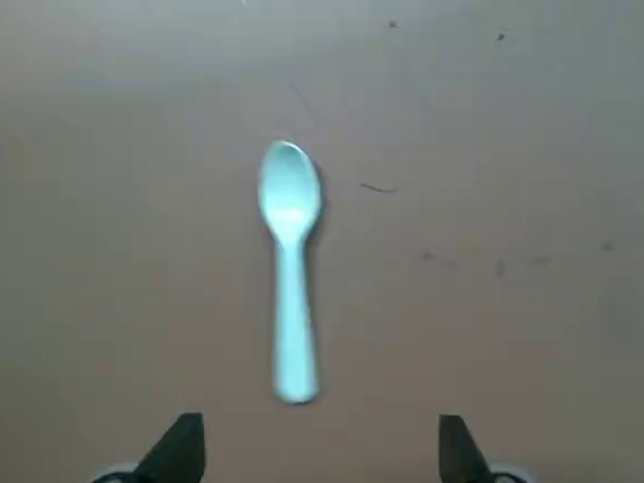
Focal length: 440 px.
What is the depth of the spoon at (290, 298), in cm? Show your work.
Real span: about 15.8 cm
Endpoints: (290, 142), (290, 401)
Apparent span = 401 - 142 = 259 px
Depth = focal length * real span / apparent span = 440 * 15.8 / 259 = 26.8 cm
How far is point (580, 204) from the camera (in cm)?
22.8
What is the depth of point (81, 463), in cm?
32.2
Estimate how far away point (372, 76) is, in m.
0.235
